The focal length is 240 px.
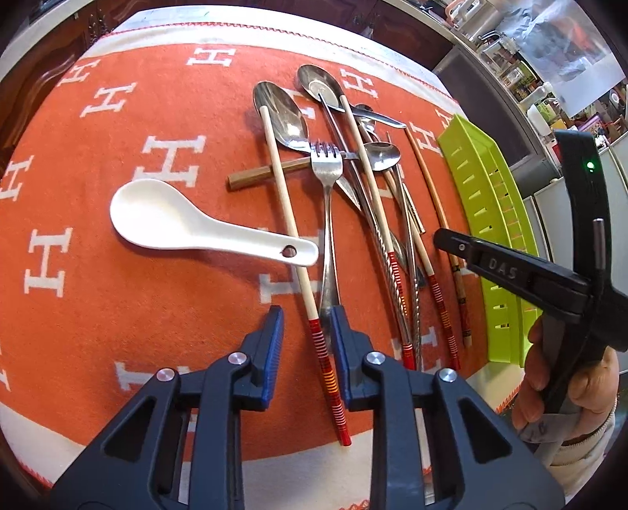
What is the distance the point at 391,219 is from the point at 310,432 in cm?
16.5

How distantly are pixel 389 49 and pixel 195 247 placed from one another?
0.54m

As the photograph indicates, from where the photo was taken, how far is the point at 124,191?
4.35 inches

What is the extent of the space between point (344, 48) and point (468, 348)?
424 millimetres

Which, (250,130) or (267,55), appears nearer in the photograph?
(250,130)

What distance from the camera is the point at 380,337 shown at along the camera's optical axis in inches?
5.92

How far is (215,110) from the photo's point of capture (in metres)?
0.16

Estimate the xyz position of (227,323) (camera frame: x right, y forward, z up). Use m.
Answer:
(-0.044, 0.122, -0.041)

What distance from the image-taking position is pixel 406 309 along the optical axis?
16.3cm

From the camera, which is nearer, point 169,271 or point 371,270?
point 169,271

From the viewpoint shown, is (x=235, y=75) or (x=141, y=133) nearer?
(x=141, y=133)

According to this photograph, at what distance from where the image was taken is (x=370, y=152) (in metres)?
0.19

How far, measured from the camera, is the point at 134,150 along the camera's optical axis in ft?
0.42

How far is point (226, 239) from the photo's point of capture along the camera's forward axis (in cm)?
12.2

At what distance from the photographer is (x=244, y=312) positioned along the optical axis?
12.7 cm

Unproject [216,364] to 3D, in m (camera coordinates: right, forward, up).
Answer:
(-0.032, 0.072, -0.041)

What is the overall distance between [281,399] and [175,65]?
0.980 ft

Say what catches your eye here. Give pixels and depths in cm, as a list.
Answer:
- pale chopstick (288,220): 13.9 cm
- cloth (117,314): 10.0 cm
